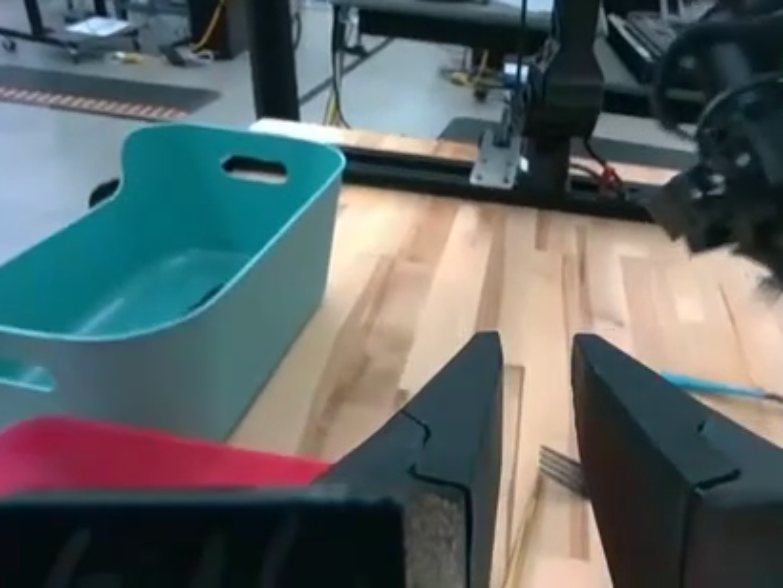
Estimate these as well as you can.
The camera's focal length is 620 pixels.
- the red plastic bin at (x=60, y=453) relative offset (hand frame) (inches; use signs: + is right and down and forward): [-9, +6, +6]
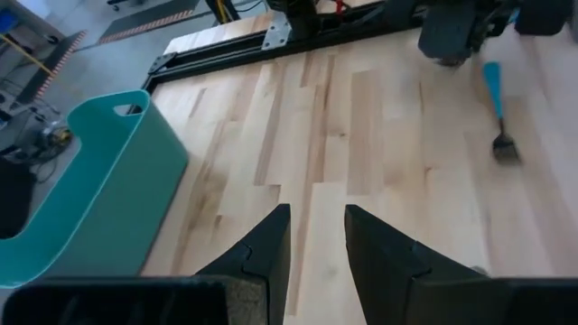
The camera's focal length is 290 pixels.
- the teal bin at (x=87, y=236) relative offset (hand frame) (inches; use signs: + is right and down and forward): [-9, +5, +7]
